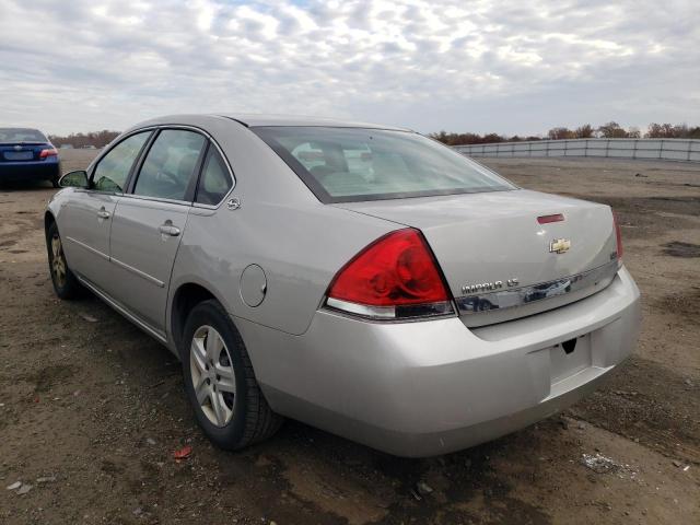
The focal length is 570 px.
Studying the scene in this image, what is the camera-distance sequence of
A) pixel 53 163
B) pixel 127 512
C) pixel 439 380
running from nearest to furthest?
pixel 439 380, pixel 127 512, pixel 53 163

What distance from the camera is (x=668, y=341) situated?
12.8ft

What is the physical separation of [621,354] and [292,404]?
1.41 m

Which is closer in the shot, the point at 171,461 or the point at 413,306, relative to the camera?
the point at 413,306

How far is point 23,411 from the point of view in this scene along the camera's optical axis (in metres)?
3.02

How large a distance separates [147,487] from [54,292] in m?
3.40

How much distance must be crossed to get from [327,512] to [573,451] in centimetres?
122

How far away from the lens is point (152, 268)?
2980 mm

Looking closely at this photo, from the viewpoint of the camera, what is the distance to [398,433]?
1.87m

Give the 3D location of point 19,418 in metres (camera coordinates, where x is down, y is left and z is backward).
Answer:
(0.81, 1.72, -2.95)

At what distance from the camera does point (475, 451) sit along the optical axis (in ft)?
8.60

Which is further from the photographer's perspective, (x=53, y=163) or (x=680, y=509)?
(x=53, y=163)

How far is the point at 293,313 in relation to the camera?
6.69 feet

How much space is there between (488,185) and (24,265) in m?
5.47

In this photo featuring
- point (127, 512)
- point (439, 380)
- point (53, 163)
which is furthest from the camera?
point (53, 163)

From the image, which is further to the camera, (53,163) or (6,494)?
(53,163)

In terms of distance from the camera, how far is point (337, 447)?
2678mm

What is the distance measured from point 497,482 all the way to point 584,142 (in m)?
35.5

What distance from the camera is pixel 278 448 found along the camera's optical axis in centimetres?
265

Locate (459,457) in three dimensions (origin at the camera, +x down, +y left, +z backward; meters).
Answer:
(0.89, -0.50, -2.57)

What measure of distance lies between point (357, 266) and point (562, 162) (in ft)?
98.6

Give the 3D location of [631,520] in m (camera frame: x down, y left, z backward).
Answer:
(0.99, -1.08, -2.17)

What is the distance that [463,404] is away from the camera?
1862 mm
